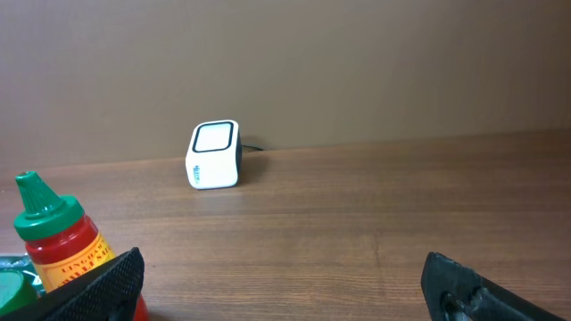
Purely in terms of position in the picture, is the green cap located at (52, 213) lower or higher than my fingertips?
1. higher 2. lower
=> 1
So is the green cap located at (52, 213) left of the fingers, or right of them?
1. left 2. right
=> 1
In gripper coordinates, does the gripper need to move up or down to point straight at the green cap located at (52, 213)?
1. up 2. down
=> 2
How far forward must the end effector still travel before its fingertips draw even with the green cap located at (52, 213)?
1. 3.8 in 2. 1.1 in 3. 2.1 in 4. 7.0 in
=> 1
